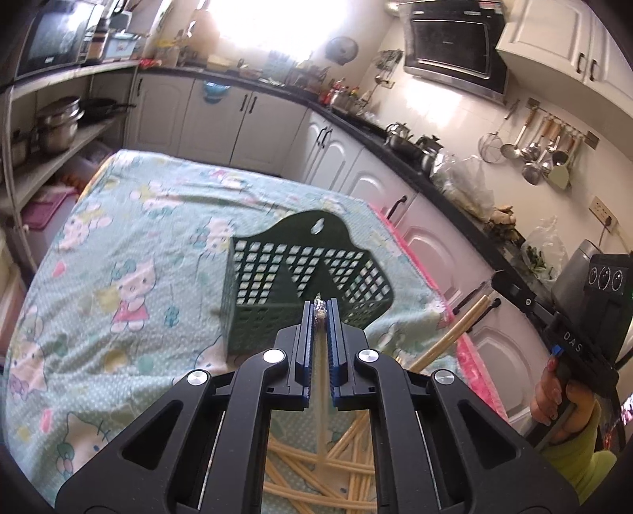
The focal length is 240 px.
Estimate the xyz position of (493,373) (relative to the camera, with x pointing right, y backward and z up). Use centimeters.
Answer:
(44.2, -43.3, -30.2)

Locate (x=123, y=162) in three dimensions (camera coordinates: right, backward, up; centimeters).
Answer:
(-43.2, -39.2, 20.1)

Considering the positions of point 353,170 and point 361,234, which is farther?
point 353,170

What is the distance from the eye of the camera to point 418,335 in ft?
1.296

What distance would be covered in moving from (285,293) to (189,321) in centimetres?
12.8

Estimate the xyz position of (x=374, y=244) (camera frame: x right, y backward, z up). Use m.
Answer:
(0.142, -0.587, 0.019)

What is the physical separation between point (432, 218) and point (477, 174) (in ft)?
0.731

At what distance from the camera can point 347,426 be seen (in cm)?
23.1

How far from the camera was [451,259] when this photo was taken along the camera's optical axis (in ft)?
1.990

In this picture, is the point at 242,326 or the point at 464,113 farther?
the point at 464,113

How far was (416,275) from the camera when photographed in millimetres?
563

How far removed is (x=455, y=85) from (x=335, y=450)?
165.9 centimetres

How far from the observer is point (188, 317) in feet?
0.852

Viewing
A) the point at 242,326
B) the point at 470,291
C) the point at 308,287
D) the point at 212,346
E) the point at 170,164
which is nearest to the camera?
the point at 242,326

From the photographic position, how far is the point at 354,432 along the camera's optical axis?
223 millimetres

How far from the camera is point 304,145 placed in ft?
4.992

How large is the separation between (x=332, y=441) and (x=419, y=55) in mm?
1955

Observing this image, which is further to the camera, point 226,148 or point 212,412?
point 226,148

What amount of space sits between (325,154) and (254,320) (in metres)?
1.234

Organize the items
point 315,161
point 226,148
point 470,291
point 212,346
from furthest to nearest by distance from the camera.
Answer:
point 226,148 > point 315,161 > point 470,291 > point 212,346

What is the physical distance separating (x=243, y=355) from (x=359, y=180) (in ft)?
2.949

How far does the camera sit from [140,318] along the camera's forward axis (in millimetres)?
225

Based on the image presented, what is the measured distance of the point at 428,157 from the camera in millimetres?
795
